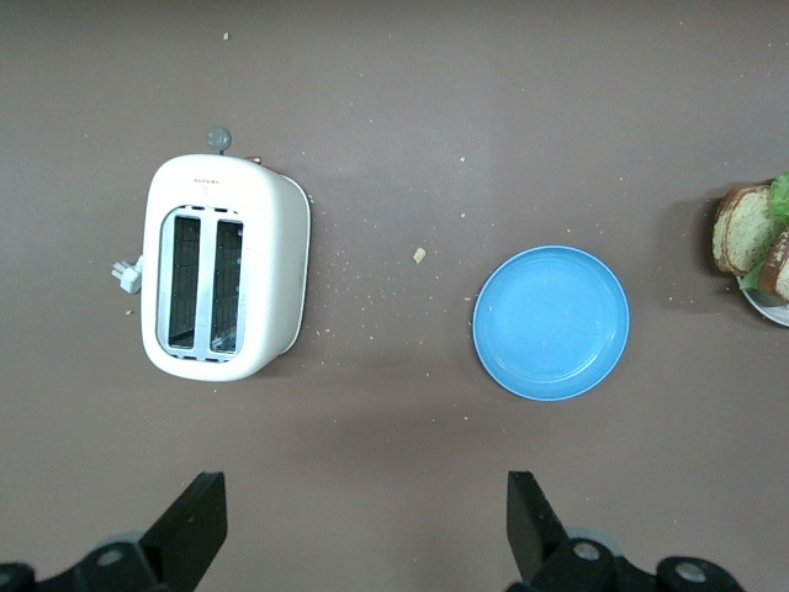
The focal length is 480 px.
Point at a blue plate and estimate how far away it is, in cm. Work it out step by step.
Location: (551, 317)
Endpoints: (474, 323), (628, 323)
Size in pixels = 628 - 474 = 154 px
True size ≈ 19.5 cm
Depth = focal length × true size / size in pixels = 480 × 19.5 / 154 = 60.8 cm
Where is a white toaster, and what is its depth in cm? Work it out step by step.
Location: (226, 239)
Endpoints: (215, 380), (232, 157)
Size in pixels = √((232 - 215)² + (380 - 157)²) = 224 px
True size ≈ 21.5 cm
Depth = focal length × true size / size in pixels = 480 × 21.5 / 224 = 46.1 cm
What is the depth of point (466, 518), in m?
0.66
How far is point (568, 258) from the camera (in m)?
0.60
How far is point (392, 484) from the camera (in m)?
0.65
